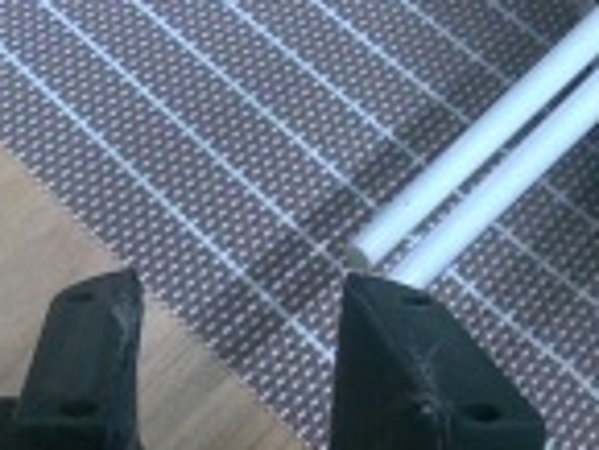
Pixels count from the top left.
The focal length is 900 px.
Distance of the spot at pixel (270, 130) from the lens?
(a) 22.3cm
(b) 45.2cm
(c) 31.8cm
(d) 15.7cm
d

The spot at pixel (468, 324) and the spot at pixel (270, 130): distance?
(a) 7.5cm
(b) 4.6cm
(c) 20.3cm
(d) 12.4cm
b

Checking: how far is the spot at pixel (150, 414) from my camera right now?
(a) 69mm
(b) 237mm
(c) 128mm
c

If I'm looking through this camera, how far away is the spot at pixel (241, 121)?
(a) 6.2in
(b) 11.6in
a

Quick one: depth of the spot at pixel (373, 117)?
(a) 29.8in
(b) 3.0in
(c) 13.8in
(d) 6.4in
d

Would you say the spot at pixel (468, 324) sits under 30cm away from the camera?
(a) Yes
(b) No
a

